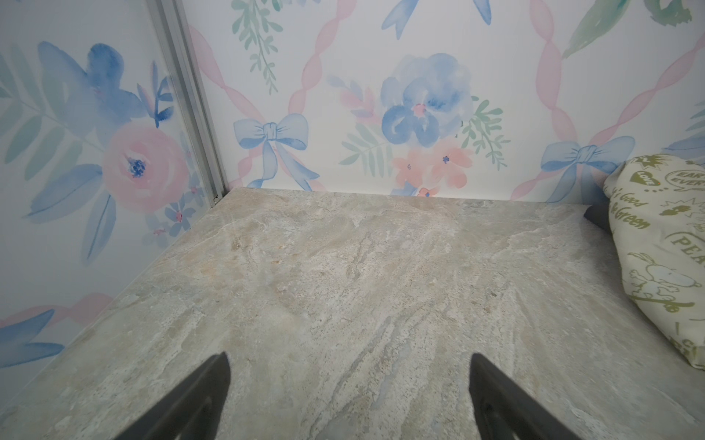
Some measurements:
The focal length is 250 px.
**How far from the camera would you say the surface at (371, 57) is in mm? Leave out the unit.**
392

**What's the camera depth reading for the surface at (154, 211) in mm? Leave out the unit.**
384

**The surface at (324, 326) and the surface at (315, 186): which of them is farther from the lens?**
surface at (315, 186)

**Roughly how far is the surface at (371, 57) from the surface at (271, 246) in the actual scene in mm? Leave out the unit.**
316

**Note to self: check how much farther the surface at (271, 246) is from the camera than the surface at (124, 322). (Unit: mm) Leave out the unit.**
98

